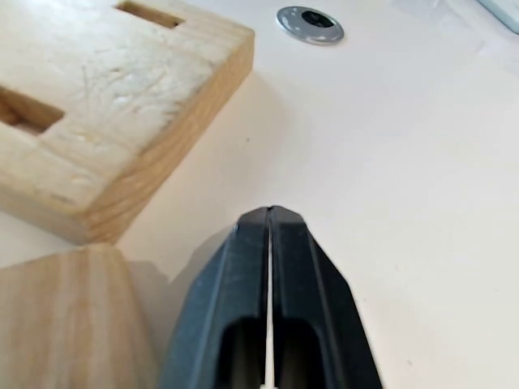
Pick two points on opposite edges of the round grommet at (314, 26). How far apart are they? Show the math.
Real size ≈ 5.9 cm
Edge pixels: (276, 16), (344, 35)
Apparent size = √((344 - 276)² + (35 - 16)²) = 71 px
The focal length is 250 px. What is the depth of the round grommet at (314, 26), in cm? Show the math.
Depth = focal length · real size / apparent size = 250 · 5.9 / 71 = 20.8 cm
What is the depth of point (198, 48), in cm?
11.9
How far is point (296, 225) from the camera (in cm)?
7.4
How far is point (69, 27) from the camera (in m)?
0.11
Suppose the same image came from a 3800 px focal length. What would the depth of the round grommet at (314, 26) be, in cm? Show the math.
Depth = focal length · real size / apparent size = 3800 · 5.9 / 71 = 315.8 cm
